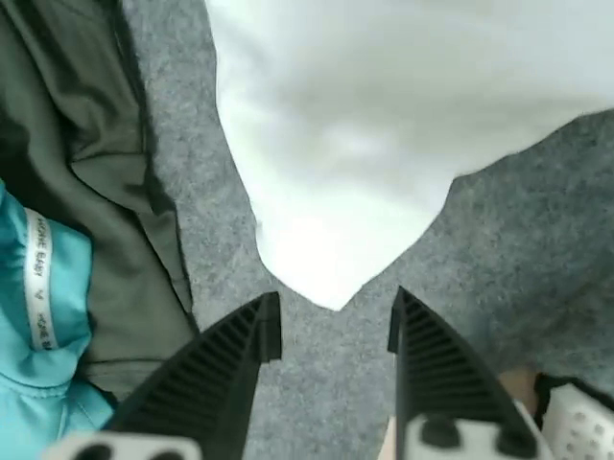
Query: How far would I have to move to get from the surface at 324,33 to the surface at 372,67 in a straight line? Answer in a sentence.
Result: The distance separating the surface at 324,33 and the surface at 372,67 is roughly 0.023 meters.
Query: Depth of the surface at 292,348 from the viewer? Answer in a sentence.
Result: The distance from the camera to the surface at 292,348 is 0.220 meters.
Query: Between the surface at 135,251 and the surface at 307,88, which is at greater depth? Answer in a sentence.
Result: From the camera's viewpoint, the farther of the surface at 135,251 and the surface at 307,88 is the surface at 135,251.
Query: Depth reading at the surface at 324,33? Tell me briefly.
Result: The surface at 324,33 is at a depth of 0.170 meters.
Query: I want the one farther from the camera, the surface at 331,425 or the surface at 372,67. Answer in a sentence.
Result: Comparing how far the surface at 331,425 and the surface at 372,67 are from the camera, the farther is the surface at 331,425.
